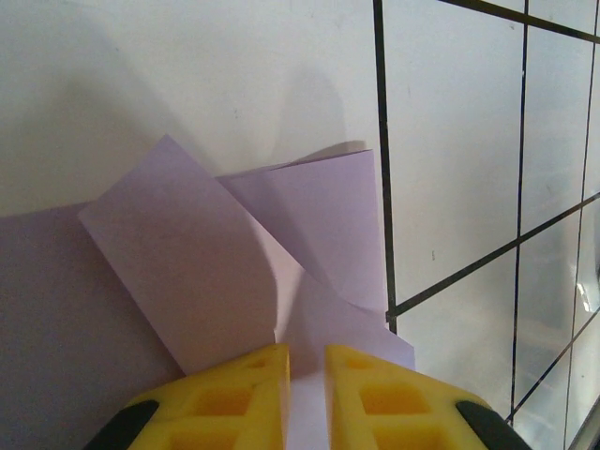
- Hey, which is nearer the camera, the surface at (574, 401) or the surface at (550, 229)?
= surface at (550, 229)
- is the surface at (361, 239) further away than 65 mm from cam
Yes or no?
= Yes.
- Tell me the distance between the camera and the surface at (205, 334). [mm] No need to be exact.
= 80
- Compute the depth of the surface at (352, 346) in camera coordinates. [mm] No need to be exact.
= 111
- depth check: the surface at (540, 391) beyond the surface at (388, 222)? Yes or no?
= Yes.
